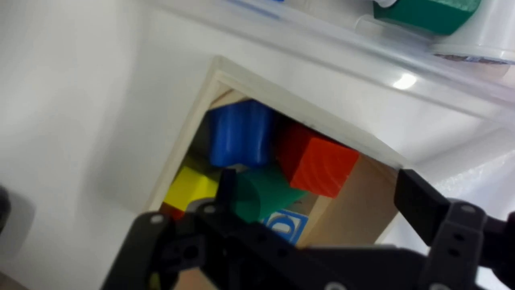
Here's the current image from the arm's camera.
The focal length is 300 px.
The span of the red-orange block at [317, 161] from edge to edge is 3 cm.
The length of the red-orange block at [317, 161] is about 4 cm.
